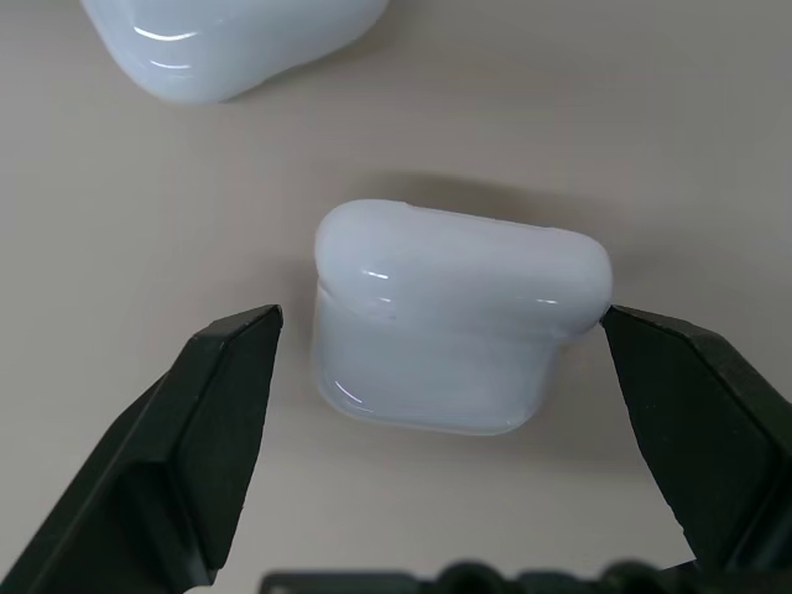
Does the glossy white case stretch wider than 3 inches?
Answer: No.
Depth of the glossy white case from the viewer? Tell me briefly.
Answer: Roughly 3.4 inches from the viewpoint.
